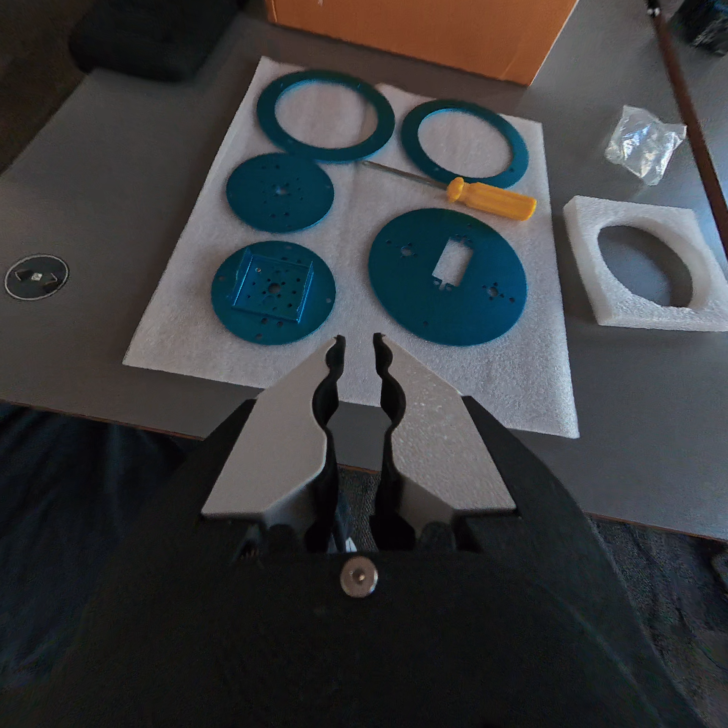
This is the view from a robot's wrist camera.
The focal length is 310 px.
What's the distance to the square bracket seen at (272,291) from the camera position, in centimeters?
~20.4 cm
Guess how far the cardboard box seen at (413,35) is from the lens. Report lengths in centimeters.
~30.6 cm
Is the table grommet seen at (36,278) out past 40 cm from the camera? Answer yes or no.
no
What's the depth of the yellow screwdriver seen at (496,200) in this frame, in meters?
~0.241 m
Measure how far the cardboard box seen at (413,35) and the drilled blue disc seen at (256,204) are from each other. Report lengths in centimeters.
~26.0 cm
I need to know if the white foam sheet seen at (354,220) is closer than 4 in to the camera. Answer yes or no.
no
